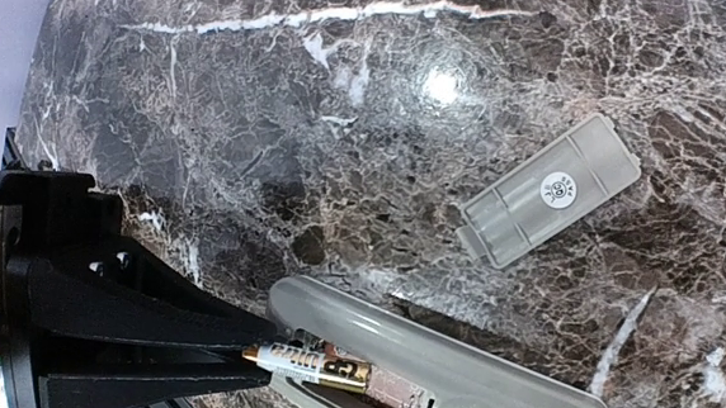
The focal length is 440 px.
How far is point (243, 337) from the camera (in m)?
0.134
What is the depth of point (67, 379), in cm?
10.6
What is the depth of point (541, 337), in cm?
13.1
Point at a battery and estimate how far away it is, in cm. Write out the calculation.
Pixel: (315, 366)
Edge pixels: (243, 352), (368, 378)
Size in the image = √((368 − 243)² + (378 − 352)²) = 128 px
True size ≈ 4.2 cm
Depth = focal length × true size / size in the image = 440 × 4.2 / 128 = 14.4 cm
